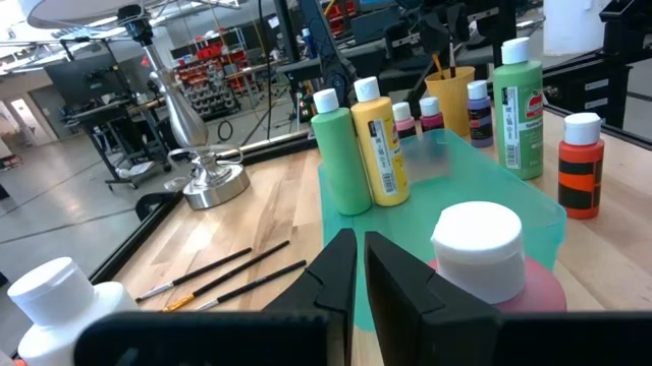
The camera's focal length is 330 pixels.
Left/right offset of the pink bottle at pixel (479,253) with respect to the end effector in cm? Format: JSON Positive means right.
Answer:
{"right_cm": 3.6}
